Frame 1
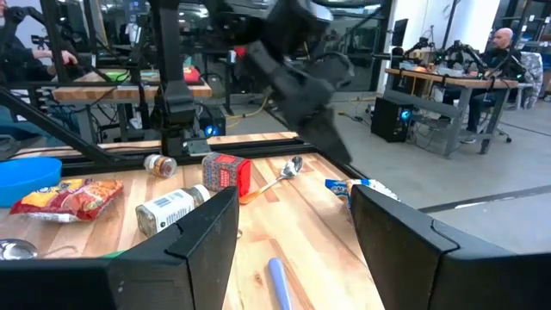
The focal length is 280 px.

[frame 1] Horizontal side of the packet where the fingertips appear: right
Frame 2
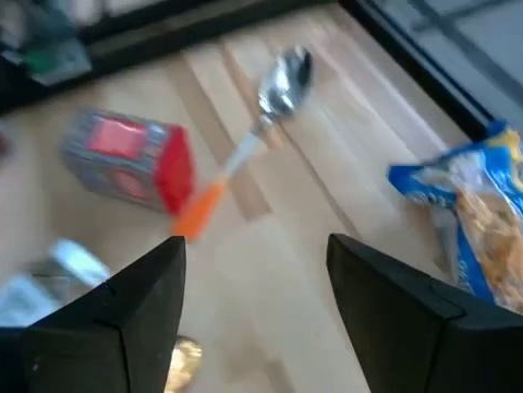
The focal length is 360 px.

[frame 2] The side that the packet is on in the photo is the right.
